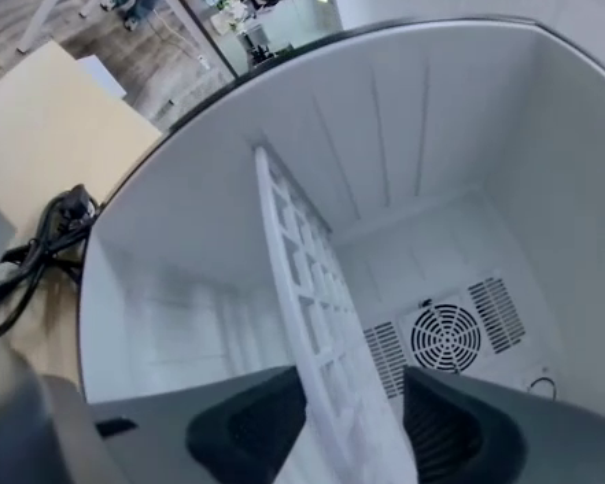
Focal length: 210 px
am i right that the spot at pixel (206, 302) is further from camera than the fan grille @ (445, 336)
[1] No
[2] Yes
2
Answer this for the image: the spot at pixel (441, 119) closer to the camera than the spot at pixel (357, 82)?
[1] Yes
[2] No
2
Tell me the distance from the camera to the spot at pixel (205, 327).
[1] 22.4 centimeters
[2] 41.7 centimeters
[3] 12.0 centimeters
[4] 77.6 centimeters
1
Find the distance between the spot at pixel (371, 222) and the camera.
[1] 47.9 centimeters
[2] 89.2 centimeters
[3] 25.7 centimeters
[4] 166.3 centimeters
3
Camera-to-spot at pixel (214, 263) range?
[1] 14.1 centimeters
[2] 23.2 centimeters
2
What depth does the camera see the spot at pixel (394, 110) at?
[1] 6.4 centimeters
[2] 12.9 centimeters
2
